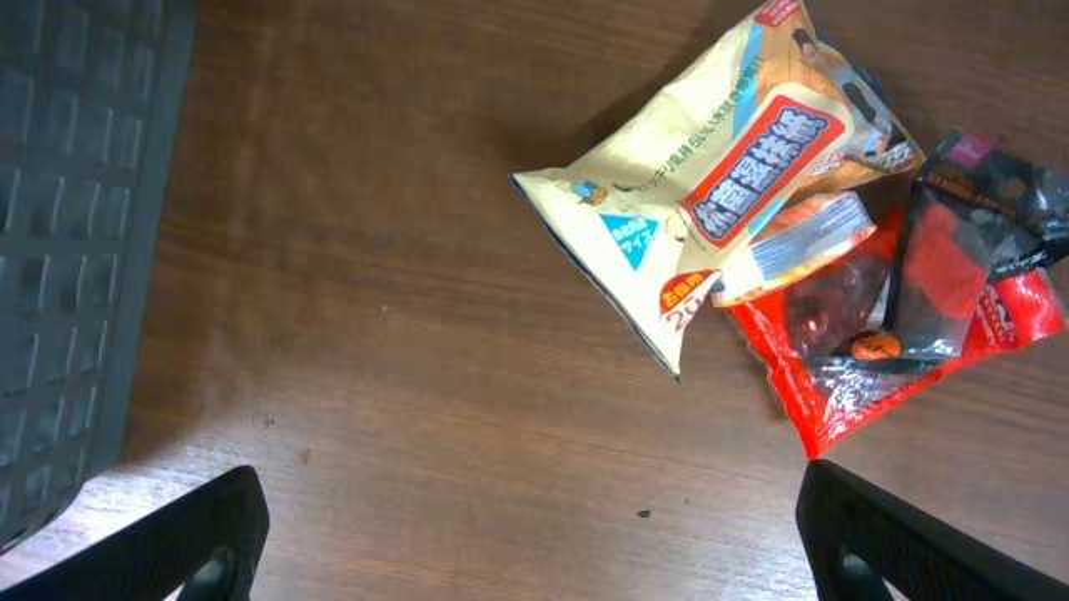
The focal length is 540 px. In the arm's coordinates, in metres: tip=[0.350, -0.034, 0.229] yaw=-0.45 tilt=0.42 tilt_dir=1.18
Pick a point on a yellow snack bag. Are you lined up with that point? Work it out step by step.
Yellow snack bag: pixel (770, 131)
Going straight down, the gripper lands at: (544, 345)
Gap right in the image ~ 0.116 m
Gap up in the image ~ 0.118 m
Image right, in the arm's axes = (cos(yaw), sin(yaw)) = (cos(-0.45), sin(-0.45)) = (0.900, -0.435)
Image up, in the arm's axes = (-sin(yaw), cos(yaw)) = (0.435, 0.900)
Move = gap right * image right + gap up * image up = 0.116 * (0.900, -0.435) + 0.118 * (0.435, 0.900) = (0.156, 0.056) m
New position = tip + move = (0.350, -0.034) + (0.156, 0.056) = (0.506, 0.022) m
Length of the move = sqrt(0.156**2 + 0.056**2) = 0.166 m
Lined up (within 0.02 m)? 0.166 >= 0.02, so no
